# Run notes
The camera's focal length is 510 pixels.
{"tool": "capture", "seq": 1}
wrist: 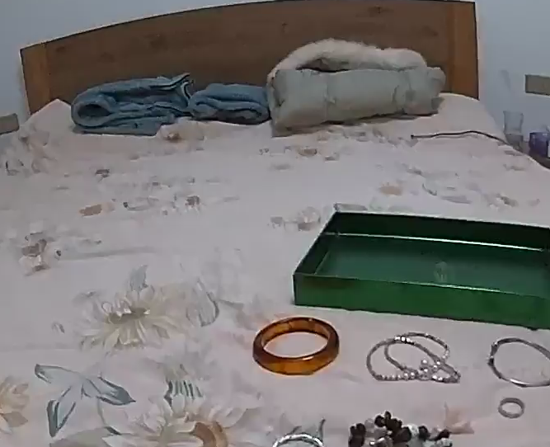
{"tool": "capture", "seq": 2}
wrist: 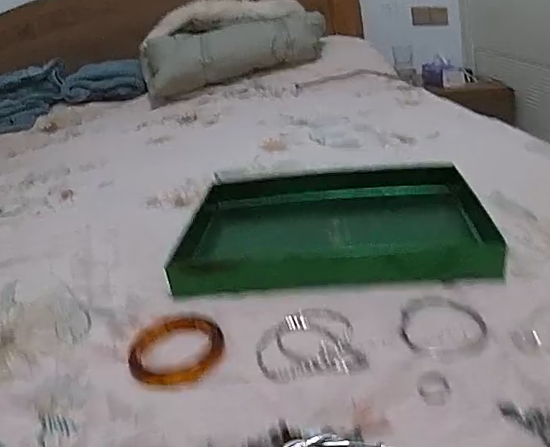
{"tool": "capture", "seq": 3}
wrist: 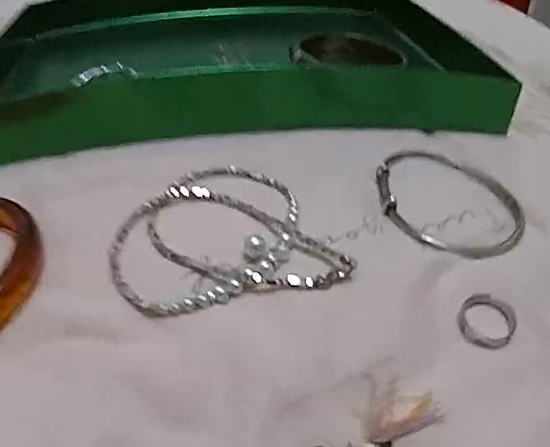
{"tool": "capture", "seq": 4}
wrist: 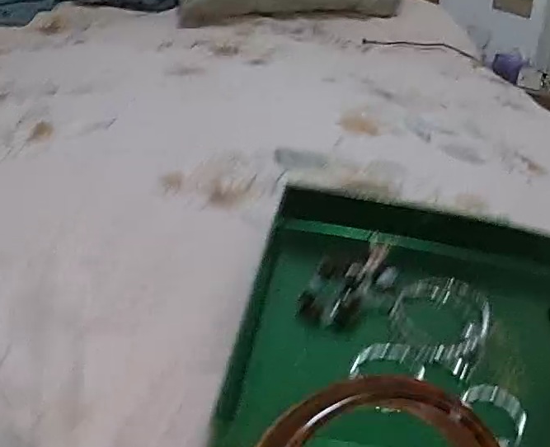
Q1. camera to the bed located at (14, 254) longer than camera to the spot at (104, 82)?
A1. No.

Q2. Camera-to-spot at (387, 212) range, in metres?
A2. Roughly 0.36 metres from the viewpoint.

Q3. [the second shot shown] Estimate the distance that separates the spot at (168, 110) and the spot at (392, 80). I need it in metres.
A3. Looks like 0.62 metres.

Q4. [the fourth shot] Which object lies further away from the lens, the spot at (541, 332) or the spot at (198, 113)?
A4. The spot at (198, 113) is more distant.

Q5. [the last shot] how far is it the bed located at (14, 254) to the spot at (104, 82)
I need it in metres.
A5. The distance is about 0.46 metres.

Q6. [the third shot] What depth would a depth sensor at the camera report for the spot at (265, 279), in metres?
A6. Its depth is about 0.16 metres.

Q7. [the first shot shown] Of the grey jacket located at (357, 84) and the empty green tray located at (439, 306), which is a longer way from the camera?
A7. The grey jacket, I'd say.

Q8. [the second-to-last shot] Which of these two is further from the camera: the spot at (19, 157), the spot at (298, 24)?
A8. The spot at (298, 24), I'd say.

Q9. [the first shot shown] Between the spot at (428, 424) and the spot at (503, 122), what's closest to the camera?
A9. The spot at (428, 424) is nearer.

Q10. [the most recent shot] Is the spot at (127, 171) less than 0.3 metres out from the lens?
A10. No.

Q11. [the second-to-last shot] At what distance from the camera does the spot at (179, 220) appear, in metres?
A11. That's 0.19 metres.

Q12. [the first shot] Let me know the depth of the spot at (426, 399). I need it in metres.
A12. Around 0.36 metres.

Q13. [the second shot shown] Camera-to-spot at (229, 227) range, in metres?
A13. Depth: 0.58 metres.

